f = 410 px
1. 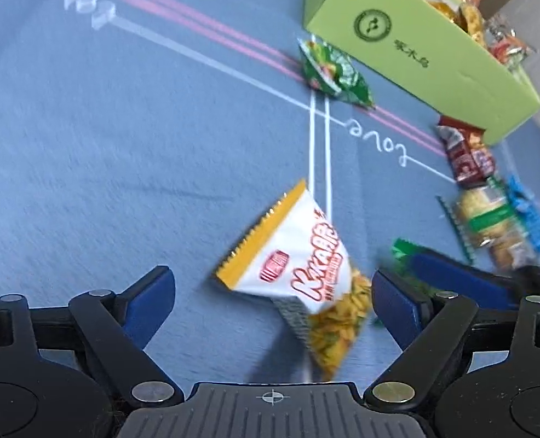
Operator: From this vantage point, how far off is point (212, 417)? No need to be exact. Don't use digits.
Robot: Six centimetres
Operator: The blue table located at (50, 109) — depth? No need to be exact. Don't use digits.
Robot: Eighteen centimetres
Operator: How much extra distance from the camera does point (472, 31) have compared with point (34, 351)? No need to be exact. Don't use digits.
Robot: Thirty-one centimetres
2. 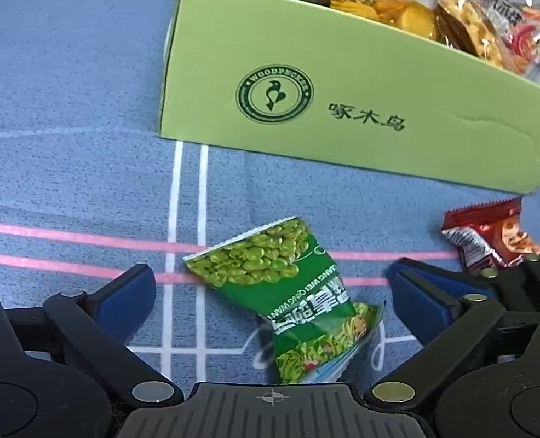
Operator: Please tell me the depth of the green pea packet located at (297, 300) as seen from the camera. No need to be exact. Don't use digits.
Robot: Fifteen centimetres
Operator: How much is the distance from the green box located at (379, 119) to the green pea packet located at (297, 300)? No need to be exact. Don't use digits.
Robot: Eleven centimetres
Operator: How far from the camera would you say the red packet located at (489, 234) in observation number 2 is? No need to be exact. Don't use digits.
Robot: Twenty centimetres
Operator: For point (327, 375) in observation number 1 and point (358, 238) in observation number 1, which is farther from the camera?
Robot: Point (358, 238) in observation number 1
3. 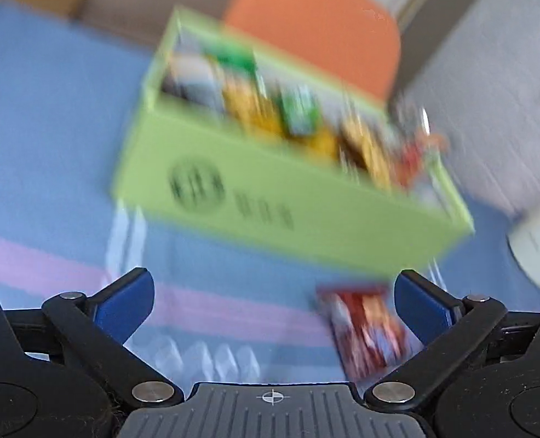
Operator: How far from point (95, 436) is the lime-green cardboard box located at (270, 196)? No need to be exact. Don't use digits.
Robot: Twenty-three centimetres
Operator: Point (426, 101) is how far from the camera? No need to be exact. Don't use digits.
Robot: One hundred seven centimetres
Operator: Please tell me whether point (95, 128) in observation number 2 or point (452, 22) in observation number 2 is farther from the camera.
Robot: Point (452, 22) in observation number 2
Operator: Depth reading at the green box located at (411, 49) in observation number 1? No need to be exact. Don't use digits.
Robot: Thirty-five centimetres
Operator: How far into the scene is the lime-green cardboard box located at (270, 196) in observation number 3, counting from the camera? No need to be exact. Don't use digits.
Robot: Twenty-seven centimetres
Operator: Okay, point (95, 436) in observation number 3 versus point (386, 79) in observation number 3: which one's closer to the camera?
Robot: Point (95, 436) in observation number 3
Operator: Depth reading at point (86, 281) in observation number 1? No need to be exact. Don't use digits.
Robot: Sixteen centimetres
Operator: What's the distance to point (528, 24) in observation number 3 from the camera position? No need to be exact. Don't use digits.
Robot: Seventy-five centimetres
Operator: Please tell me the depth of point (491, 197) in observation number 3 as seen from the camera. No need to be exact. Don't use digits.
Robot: Seventy-nine centimetres
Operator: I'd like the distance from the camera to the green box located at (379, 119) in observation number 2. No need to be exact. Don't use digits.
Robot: Twenty centimetres
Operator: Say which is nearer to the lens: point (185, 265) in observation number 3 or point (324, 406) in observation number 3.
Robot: Point (324, 406) in observation number 3
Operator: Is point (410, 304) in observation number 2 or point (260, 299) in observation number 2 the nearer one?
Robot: Point (410, 304) in observation number 2
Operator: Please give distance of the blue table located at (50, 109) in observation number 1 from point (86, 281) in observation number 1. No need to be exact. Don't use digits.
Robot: Nine centimetres
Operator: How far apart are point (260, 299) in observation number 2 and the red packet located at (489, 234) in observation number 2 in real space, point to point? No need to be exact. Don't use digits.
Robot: Fourteen centimetres
